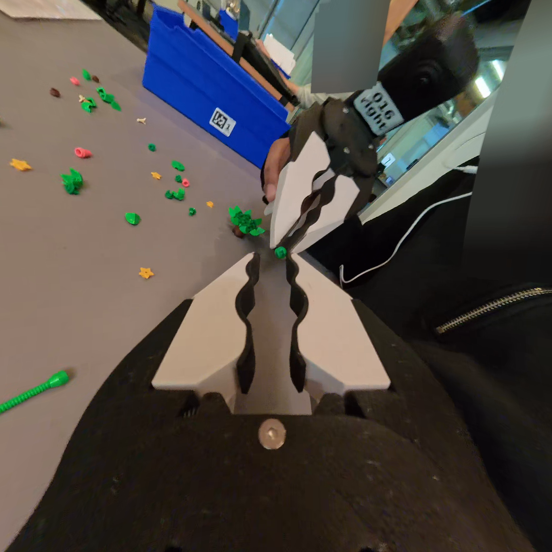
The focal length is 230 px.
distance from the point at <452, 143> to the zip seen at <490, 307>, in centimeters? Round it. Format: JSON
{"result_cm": 325}

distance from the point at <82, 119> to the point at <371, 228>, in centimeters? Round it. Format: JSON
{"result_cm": 40}

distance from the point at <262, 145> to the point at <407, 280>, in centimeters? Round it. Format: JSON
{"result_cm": 38}

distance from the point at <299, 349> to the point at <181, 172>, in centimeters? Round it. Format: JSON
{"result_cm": 31}

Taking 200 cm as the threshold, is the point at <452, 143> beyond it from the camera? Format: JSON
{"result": true}

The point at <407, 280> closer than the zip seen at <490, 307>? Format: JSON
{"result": false}

